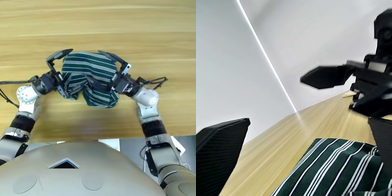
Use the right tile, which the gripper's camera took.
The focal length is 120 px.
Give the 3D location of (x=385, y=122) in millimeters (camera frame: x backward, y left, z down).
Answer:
(-68, -54, 14)

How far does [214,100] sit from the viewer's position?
67.7 centimetres

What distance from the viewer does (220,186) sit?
0.06 meters

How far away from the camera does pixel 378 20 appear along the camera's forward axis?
15.6 cm

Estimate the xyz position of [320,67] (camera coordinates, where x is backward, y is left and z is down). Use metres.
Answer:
(-0.171, -0.037, -0.042)

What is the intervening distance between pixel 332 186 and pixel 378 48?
218 mm

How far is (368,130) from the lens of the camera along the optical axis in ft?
0.95

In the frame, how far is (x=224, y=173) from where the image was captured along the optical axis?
0.07 metres

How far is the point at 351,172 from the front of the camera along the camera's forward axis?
0.623 ft

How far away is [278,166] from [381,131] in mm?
319

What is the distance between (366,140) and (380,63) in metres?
0.18

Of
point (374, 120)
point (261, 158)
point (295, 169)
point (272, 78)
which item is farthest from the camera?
point (272, 78)

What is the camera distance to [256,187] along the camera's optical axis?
28.2 centimetres

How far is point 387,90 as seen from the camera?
0.10 m

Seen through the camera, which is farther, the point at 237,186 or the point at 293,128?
the point at 293,128

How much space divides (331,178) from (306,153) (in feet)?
0.35

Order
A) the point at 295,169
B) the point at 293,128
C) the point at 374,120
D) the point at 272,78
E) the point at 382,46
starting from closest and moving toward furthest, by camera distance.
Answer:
the point at 374,120 < the point at 382,46 < the point at 295,169 < the point at 293,128 < the point at 272,78

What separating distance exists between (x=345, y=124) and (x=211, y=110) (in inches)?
25.01

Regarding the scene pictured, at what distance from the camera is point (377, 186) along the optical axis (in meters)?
0.15

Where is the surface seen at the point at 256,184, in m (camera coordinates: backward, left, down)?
(-0.293, 0.089, 0.208)

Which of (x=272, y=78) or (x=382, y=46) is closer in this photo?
(x=382, y=46)

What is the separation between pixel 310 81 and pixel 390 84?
0.09 metres

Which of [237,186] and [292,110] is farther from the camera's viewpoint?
[292,110]
